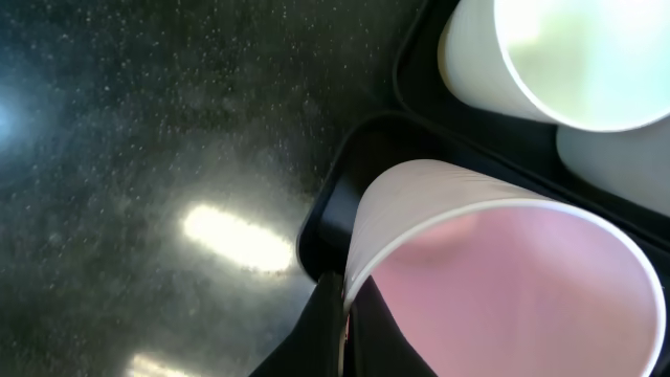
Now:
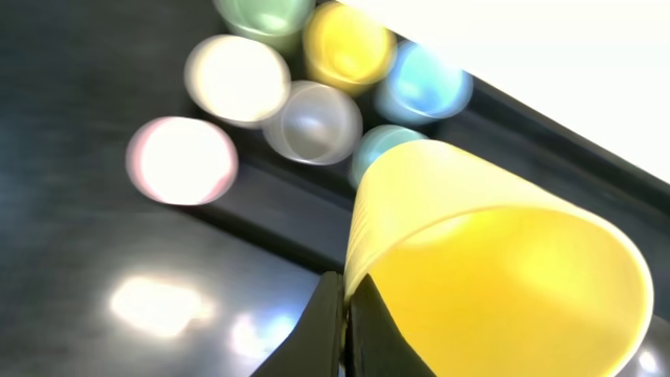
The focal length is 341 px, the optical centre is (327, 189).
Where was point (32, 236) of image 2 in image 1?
[127, 297]
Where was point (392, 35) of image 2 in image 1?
out of view
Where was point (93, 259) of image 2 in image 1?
[225, 337]
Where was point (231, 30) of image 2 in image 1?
out of view
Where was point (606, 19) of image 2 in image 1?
out of view
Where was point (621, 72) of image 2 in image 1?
out of view
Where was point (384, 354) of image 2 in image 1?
on the gripper
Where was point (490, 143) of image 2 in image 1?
out of view
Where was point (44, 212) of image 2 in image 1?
[140, 257]
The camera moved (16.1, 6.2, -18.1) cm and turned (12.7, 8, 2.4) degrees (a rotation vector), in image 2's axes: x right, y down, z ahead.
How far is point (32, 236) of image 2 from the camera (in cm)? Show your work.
Same point in image 1: (127, 297)
Lens distortion: small
Corrected for the turn = (127, 297) rotated by (-12.7, -8, -2.4) degrees = (35, 418)
Disparity in y = 418 - 236 = 182 px
Pixels from centre = 418 - 189 = 229 px
Depth = (focal length * move down - pixels from centre * move ahead) / disparity = (341 * 6.2 - 229 * (-18.1)) / 182 = (2114.2 - (-4144.9)) / 182 = 6259.1 / 182 = 34.4 cm
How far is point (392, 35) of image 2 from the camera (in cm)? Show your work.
Same point in image 1: out of view, so can't triangulate
Depth: about 35.6 cm
